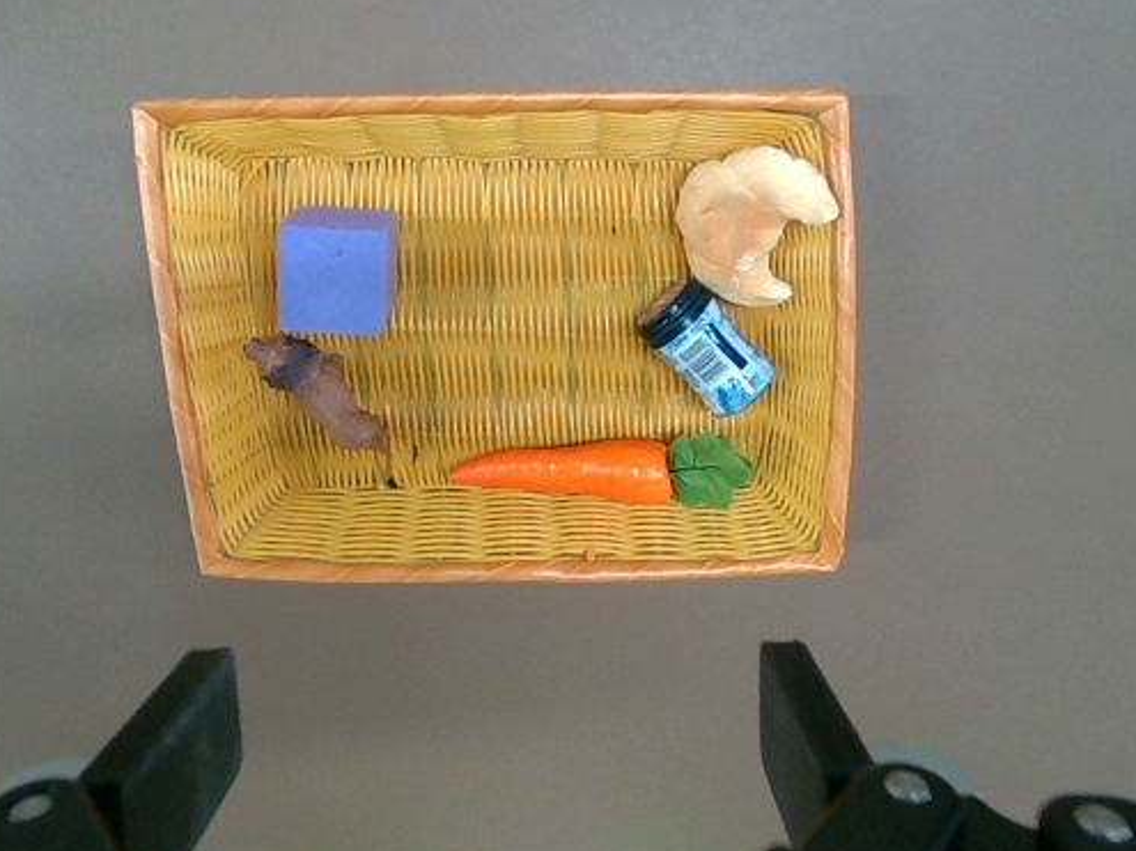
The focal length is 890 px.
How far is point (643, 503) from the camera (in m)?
0.565
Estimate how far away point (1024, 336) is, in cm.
57.2
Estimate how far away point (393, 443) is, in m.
0.582
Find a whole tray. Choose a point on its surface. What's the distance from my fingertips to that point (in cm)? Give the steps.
Where the fingertips would meet: at (502, 657), depth ≈ 16.4 cm
Whole tray: at (191, 377), depth ≈ 51.3 cm
Ahead = object depth − fingertip depth = 51.3 − 16.4 = 34.9 cm
Right of the fingertips ≈ -20.3 cm
Down from the fingertips ≈ -3.5 cm
Total distance = √(ahead² + right² + down²) = √(34.9² + (-20.3)² + (-3.5)²) = 40.5 cm
